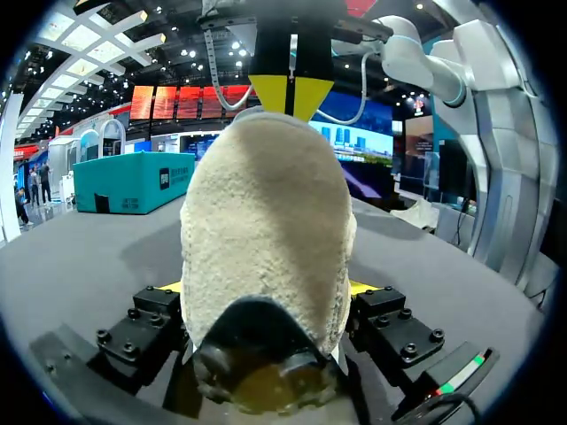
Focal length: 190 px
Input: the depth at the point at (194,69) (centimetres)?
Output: It's roughly 380.8 cm from the lens.
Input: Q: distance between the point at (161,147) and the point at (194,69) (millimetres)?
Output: Around 2487 mm, point to point.
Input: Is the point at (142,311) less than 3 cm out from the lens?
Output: no
